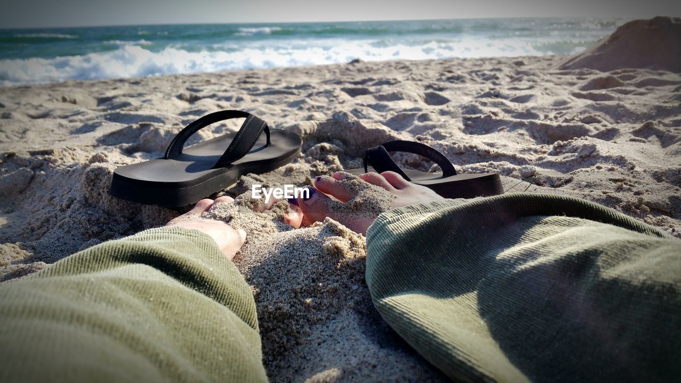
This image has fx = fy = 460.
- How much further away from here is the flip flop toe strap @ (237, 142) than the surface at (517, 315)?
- 28.1 centimeters
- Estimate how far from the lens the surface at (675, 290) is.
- 20.7 centimeters
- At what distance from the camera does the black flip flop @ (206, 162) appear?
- 52.4 centimeters
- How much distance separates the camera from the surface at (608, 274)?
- 22.1 centimeters
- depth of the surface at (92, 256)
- 25.1 centimeters
